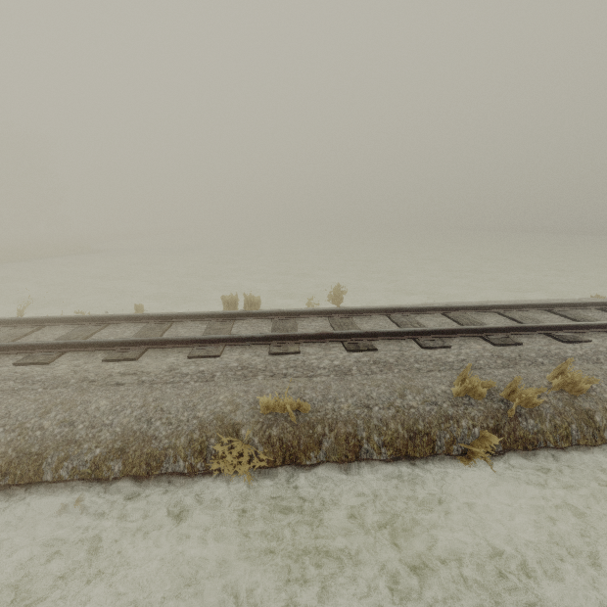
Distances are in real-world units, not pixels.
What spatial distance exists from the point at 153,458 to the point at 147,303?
11267 millimetres

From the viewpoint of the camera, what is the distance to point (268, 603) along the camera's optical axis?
310 centimetres

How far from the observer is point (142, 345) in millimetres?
5813

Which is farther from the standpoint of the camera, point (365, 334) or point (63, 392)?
point (365, 334)

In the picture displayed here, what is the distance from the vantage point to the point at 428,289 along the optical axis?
1627cm

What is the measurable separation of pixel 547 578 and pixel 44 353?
25.5 ft

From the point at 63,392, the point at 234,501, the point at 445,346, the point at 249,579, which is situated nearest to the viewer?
the point at 249,579

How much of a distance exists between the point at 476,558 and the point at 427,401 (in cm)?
176

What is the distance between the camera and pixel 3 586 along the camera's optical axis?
3253 millimetres

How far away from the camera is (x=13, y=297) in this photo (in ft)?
46.4

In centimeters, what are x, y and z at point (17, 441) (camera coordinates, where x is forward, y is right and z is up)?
(403, -366, -176)

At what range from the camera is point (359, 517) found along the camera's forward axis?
387 centimetres

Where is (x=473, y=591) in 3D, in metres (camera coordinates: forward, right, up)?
(3.17, 1.73, -2.93)

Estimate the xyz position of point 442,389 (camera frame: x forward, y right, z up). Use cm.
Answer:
(476, 211, -130)

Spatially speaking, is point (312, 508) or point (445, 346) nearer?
point (312, 508)

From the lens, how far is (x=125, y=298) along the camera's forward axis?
47.6 ft

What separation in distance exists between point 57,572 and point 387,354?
5077mm

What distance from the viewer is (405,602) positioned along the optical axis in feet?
10.1

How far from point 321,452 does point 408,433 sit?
1.21 meters

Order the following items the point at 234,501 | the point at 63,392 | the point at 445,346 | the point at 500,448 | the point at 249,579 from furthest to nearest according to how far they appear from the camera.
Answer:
the point at 445,346
the point at 63,392
the point at 500,448
the point at 234,501
the point at 249,579

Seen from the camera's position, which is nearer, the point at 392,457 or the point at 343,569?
the point at 343,569

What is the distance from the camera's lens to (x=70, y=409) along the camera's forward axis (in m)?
4.37
